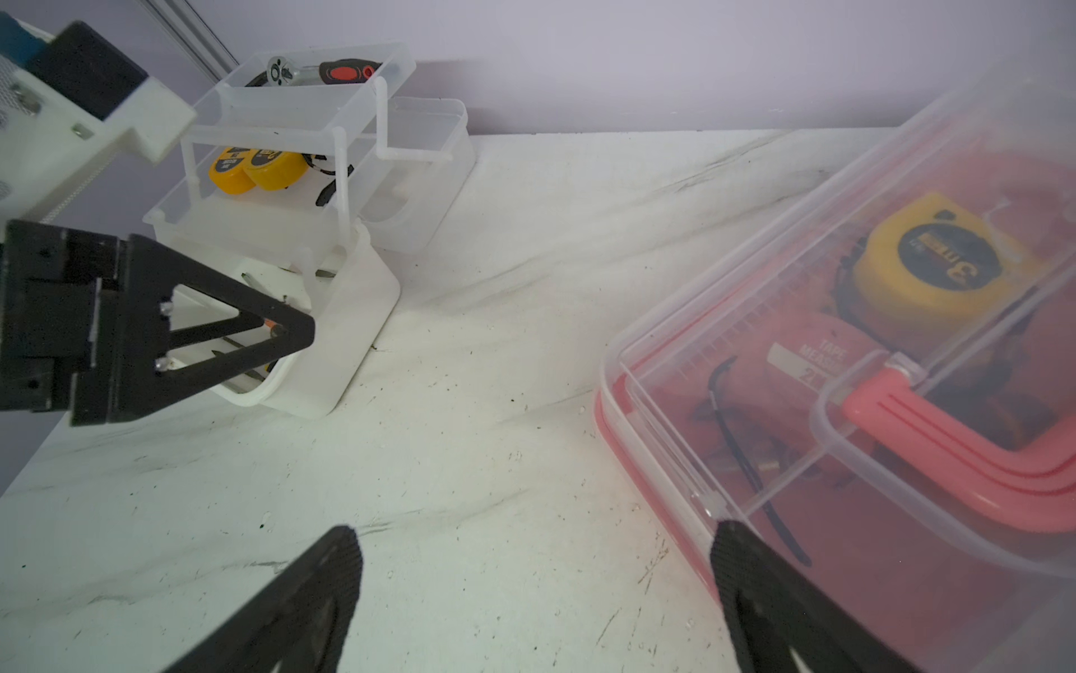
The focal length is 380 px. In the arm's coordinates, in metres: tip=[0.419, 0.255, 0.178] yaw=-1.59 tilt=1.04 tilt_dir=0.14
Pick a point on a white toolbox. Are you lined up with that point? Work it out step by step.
White toolbox: at (350, 338)
Spot straight below the gripper: (604, 571)
Offset right in the picture ~ -0.199 m
Offset up in the picture ~ 0.159 m
Picture right, in the arm's axes = (cos(yaw), sin(yaw)) = (cos(-1.59), sin(-1.59)) = (-0.019, -1.000)
Picture up, in the arm's axes = (-sin(yaw), cos(yaw)) = (1.000, -0.019)
Move = offset right * picture right + offset up * picture up = -0.199 * (-0.019, -1.000) + 0.159 * (1.000, -0.019) = (0.163, 0.196) m
New position = tip + move = (0.419, 0.255) + (0.163, 0.196) = (0.582, 0.451) m
Length of the move = sqrt(0.163**2 + 0.196**2) = 0.255 m
Lined up (within 0.02 m)? 0.255 >= 0.02, so no
